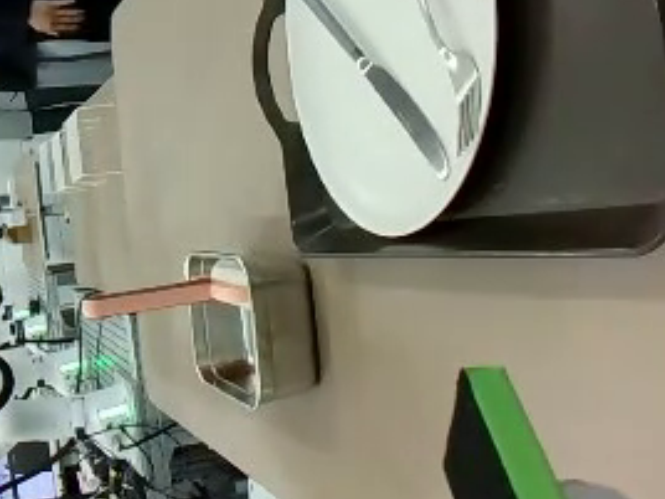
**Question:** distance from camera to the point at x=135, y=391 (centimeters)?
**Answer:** That's 220.1 centimeters.

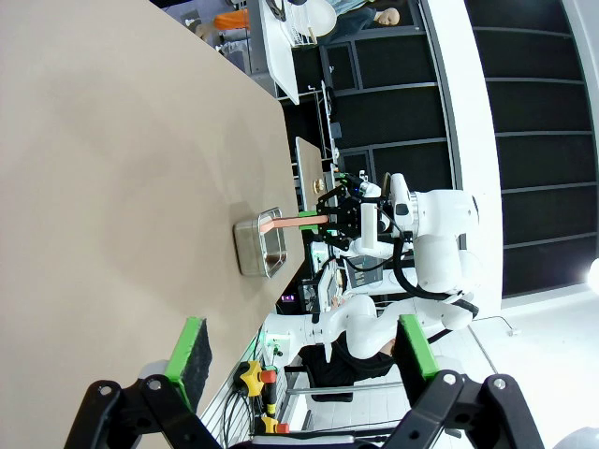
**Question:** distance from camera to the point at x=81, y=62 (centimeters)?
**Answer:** That's 26.2 centimeters.

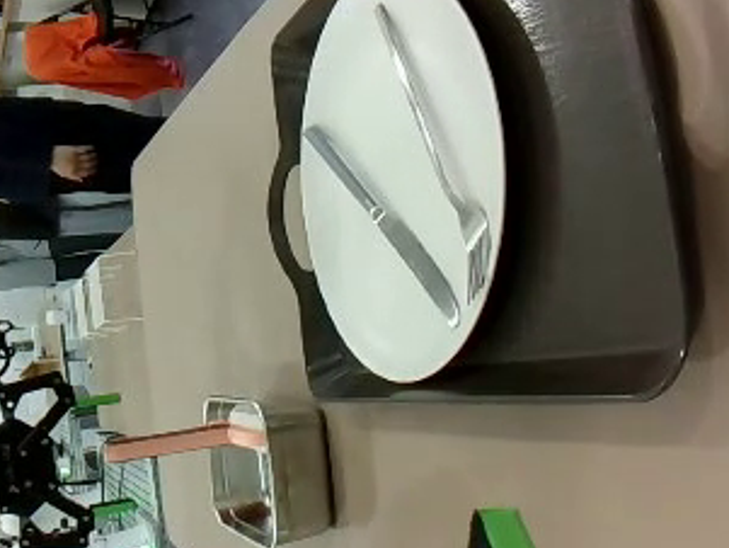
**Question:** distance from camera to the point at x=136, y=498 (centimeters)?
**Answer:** That's 236.2 centimeters.

